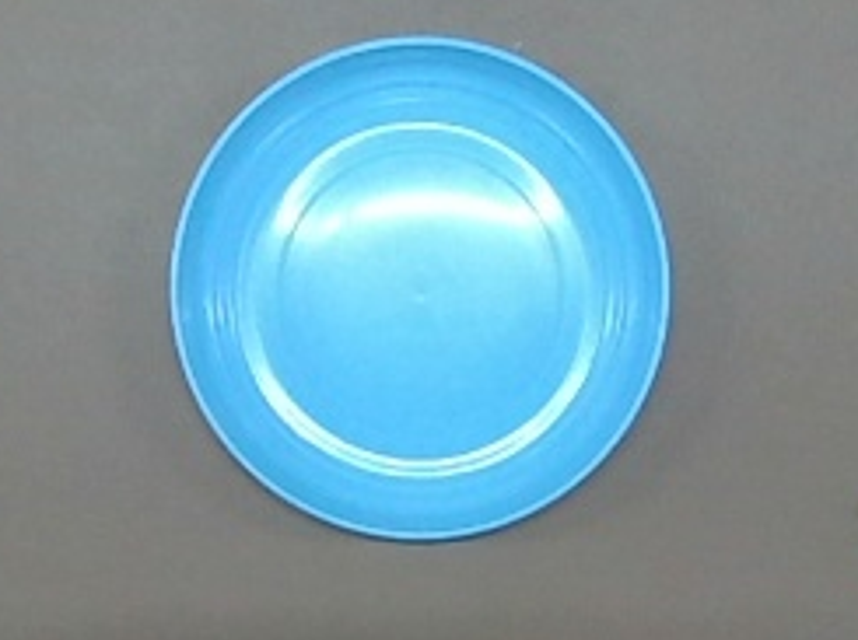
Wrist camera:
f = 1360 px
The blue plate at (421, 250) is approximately 20 cm in width.
